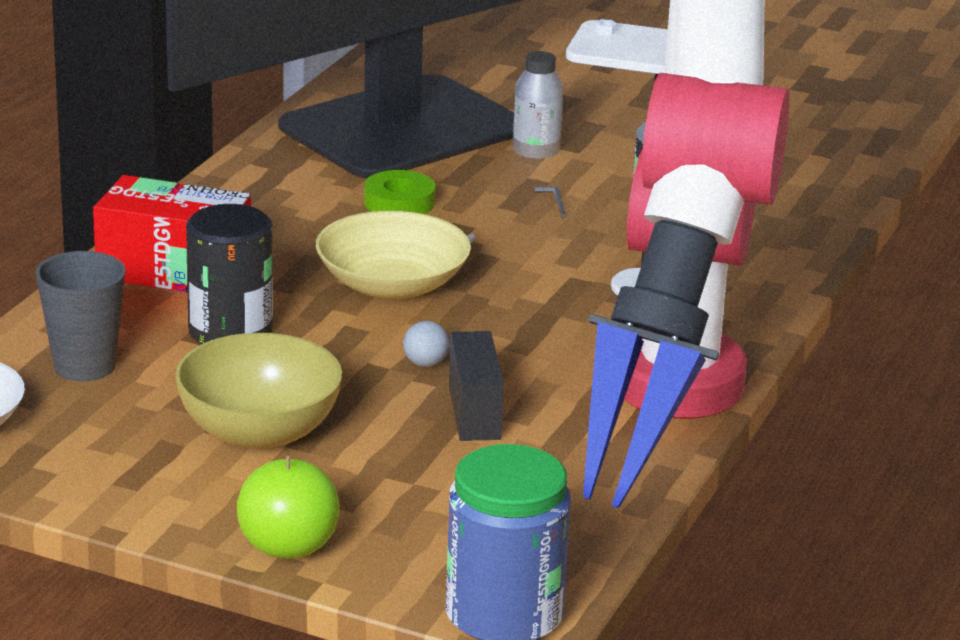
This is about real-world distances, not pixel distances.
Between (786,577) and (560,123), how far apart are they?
38.22 inches

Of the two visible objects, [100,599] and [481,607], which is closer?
[481,607]

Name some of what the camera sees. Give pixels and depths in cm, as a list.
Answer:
- can (229, 272): 219.5 cm
- cup (82, 312): 213.9 cm

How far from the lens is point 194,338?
7.356 ft

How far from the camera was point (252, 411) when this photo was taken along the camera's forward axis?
2138 mm

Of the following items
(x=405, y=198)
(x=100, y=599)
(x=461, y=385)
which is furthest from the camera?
(x=100, y=599)

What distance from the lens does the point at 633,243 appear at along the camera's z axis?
2.11 meters

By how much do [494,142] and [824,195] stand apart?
0.34 metres

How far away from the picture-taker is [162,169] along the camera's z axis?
3.73 meters

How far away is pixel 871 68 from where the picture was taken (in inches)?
112.07

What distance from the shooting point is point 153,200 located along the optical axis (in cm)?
232.5

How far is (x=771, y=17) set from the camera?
2971 mm

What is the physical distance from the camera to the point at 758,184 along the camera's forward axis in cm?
183.7

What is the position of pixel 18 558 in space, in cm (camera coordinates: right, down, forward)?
(-59.7, 30.9, 332.9)

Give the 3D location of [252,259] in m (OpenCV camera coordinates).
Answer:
(-0.194, -0.052, 2.197)

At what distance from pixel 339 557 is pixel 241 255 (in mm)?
344

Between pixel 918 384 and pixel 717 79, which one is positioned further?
pixel 918 384

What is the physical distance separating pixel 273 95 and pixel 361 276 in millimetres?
2429
